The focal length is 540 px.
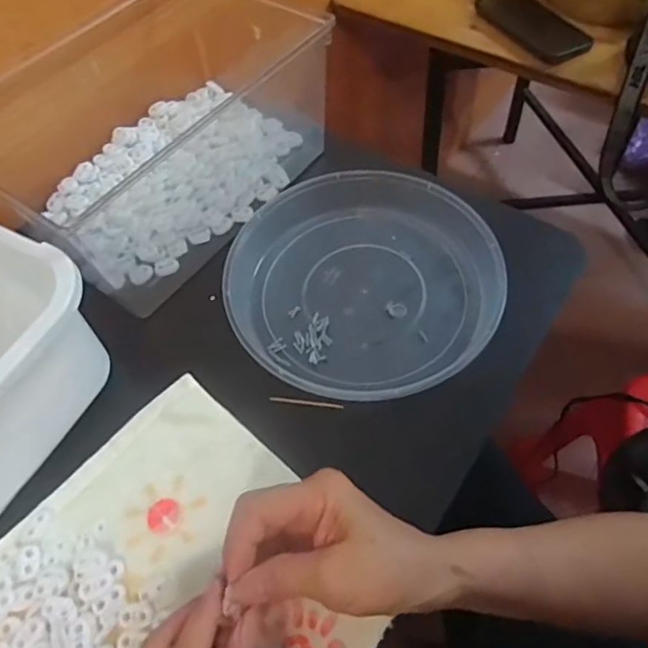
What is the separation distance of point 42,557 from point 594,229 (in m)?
1.398

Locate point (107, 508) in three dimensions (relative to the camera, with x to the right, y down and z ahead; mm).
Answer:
(-158, 134, 410)

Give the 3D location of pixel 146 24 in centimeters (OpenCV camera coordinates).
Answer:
(-18.3, -31.0, 55.4)

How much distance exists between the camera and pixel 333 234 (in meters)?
0.518

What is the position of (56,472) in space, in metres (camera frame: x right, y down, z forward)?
(-0.211, 0.116, 0.444)

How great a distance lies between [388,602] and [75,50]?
540 millimetres

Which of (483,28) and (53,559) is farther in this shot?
(483,28)

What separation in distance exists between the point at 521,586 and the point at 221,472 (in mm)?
219

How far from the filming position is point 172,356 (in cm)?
50.4

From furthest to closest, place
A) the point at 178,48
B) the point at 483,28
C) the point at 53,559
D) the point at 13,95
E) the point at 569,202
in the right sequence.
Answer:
the point at 569,202 > the point at 483,28 > the point at 178,48 > the point at 13,95 > the point at 53,559

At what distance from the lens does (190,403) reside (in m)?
0.445

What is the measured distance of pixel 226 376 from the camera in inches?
20.37

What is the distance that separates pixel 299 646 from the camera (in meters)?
0.353

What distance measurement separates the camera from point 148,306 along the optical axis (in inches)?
19.95

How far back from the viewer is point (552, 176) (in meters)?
1.543

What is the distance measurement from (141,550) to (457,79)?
1654mm

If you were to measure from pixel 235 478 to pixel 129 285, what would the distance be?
21.2 centimetres

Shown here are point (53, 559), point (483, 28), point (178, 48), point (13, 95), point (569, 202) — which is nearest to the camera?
point (53, 559)

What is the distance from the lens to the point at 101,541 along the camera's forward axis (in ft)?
1.304

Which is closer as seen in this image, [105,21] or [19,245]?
[19,245]

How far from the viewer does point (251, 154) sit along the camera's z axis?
0.585m

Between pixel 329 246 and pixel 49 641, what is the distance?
0.363 meters

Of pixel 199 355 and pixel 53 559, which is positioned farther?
pixel 199 355
